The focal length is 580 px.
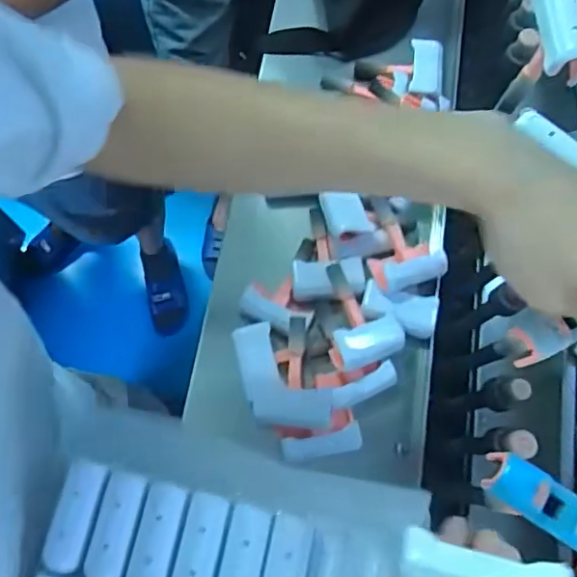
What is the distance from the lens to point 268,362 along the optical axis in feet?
1.944

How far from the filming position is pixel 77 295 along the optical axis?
1.559 m

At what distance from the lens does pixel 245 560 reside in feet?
1.382

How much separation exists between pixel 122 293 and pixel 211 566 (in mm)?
1245

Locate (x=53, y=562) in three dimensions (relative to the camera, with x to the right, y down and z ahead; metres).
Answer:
(-0.173, 0.199, 0.424)

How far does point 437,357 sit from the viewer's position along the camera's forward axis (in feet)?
2.053

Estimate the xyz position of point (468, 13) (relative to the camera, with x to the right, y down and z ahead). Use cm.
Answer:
(23.3, -36.0, 75.6)

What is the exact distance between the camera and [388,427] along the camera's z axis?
0.611 m

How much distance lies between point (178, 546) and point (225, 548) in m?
0.034

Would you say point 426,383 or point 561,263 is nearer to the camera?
point 561,263

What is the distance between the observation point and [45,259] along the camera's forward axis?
1494 mm

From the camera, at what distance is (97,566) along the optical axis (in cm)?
42.5

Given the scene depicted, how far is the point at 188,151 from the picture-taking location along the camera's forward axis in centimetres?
32.4

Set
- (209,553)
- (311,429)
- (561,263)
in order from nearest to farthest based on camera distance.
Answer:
(561,263) → (209,553) → (311,429)

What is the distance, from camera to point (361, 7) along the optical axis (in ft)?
2.356

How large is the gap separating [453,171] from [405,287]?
323mm

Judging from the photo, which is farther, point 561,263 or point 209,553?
point 209,553

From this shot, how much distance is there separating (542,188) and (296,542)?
0.291m

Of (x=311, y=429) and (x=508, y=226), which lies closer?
(x=508, y=226)

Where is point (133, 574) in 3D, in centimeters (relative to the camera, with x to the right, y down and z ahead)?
(-11.3, 20.5, 42.3)

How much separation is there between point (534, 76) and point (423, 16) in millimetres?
384

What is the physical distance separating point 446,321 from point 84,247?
3.877 feet

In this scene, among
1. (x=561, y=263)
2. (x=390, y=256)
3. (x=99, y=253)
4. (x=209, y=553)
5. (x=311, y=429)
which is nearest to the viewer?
(x=561, y=263)
